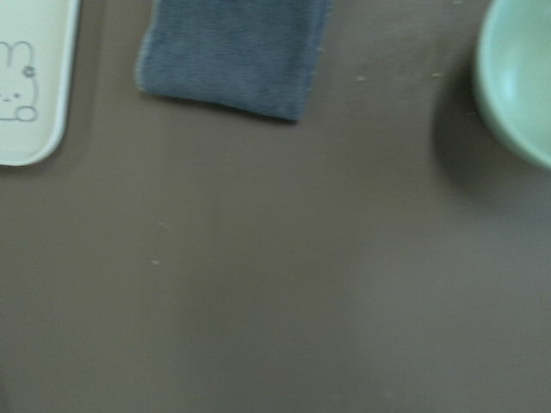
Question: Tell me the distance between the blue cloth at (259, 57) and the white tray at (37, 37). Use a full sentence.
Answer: The distance of the blue cloth at (259, 57) from the white tray at (37, 37) is about 17.6 centimetres.

